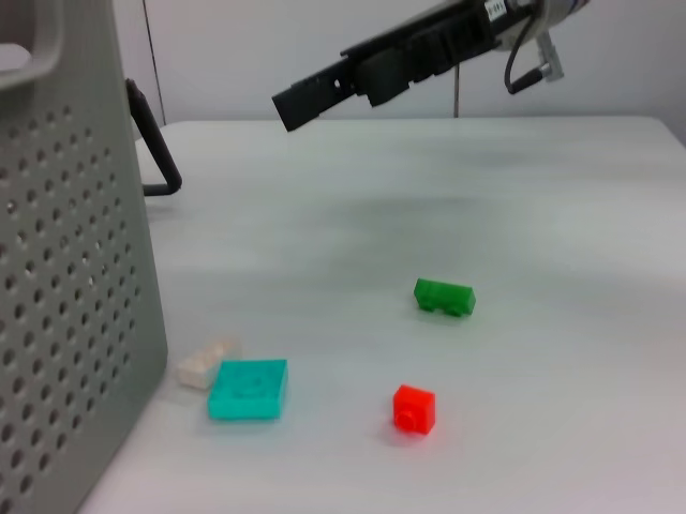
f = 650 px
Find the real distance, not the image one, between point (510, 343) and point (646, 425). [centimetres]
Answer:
7.9cm.
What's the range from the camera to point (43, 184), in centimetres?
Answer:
21.5cm.
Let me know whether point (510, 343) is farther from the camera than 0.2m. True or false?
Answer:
True.
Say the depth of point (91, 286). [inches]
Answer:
9.7in.
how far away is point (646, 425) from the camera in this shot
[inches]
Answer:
10.8in.
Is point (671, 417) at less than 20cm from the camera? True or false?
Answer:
False.
